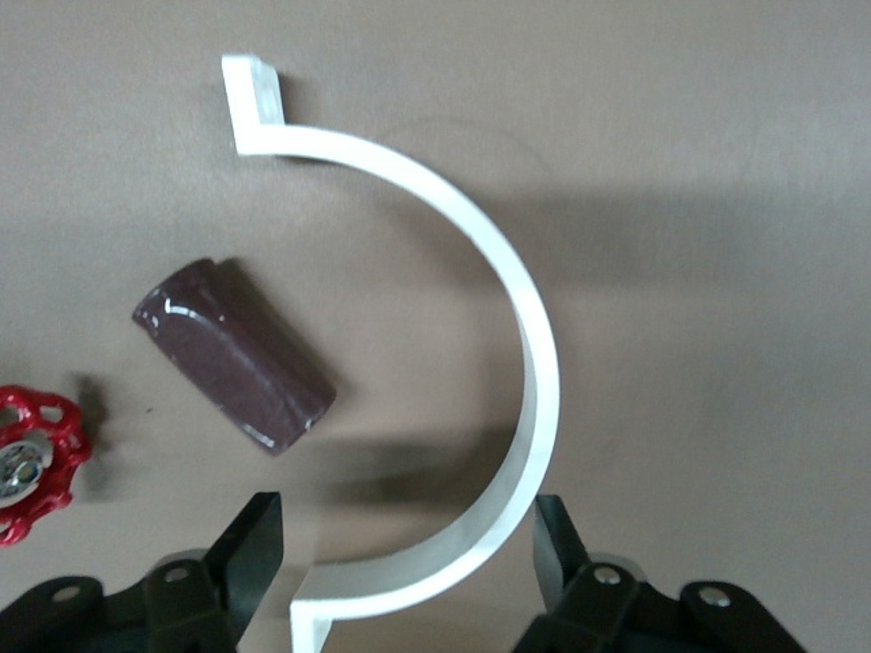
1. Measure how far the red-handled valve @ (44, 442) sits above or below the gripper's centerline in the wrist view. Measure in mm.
up by 25
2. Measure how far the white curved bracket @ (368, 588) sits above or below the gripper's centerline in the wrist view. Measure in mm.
down by 30
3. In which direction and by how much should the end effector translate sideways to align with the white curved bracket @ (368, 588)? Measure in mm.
left by 15
